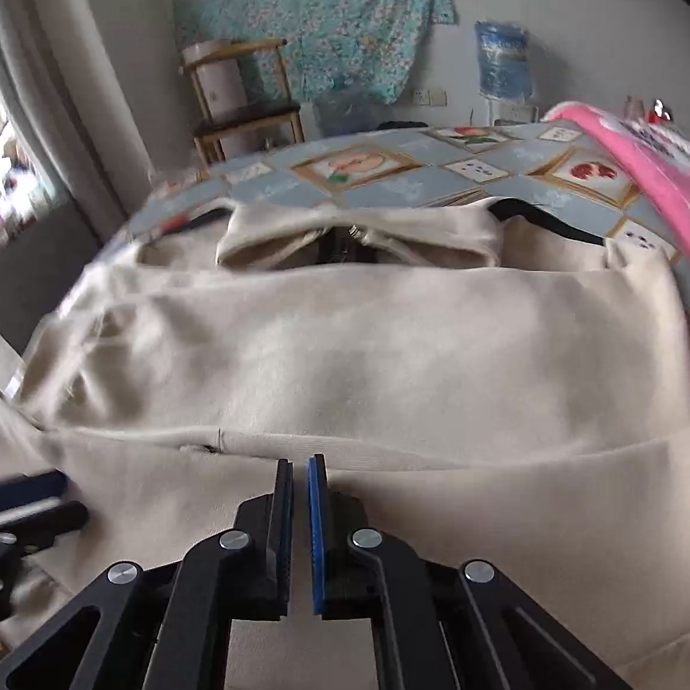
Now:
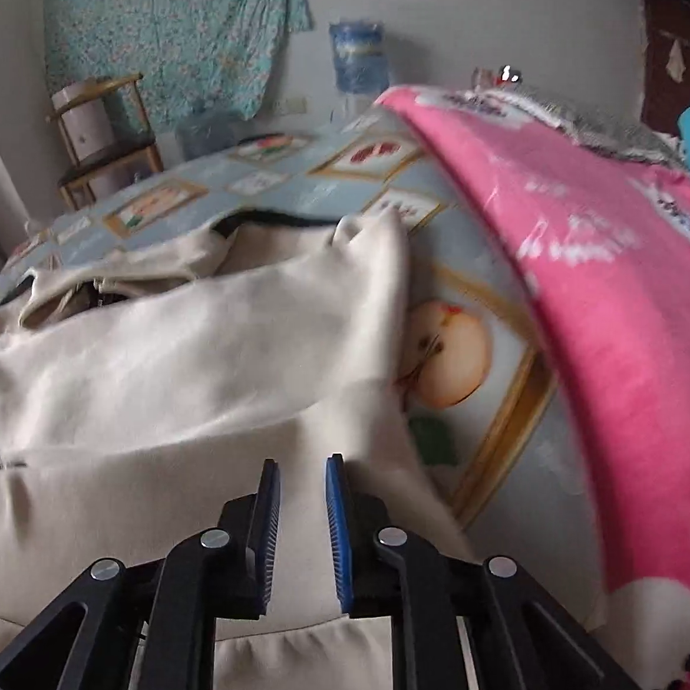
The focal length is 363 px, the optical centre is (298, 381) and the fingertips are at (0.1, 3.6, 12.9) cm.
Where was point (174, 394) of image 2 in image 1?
[512, 398]
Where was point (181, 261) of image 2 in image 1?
[468, 236]
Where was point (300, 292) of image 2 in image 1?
[603, 310]
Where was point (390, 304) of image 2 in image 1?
[685, 349]
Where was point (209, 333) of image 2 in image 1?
[539, 333]
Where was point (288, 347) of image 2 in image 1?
[615, 370]
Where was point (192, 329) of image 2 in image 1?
[517, 322]
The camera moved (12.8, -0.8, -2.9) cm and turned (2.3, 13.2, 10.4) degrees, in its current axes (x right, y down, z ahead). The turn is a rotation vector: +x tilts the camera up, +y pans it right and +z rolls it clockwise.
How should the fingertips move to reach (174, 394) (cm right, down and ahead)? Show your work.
Same point in image 1: (512, 398)
Lens distortion: too large to triangulate
Estimated depth ≈ 18.7 cm
Right of the camera ≈ -6.7 cm
Down from the camera ≈ 0.7 cm
From the fingertips = (right, down, depth) - fingertips = (-6.7, 0.7, 18.7) - (0.1, 3.6, 12.9) = (-6.8, -2.9, 5.8) cm
Would the fingertips close on that exact spot? no
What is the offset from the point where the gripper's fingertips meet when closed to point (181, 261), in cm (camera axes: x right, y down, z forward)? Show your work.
Same point in image 1: (468, 236)
Lens distortion: too large to triangulate
Estimated depth ≈ 24.7 cm
Right of the camera ≈ -8.6 cm
Down from the camera ≈ -8.8 cm
From the fingertips = (right, down, depth) - fingertips = (-8.6, -8.8, 24.7) - (0.1, 3.6, 12.9) = (-8.7, -12.4, 11.8) cm
Would the fingertips close on that exact spot? no
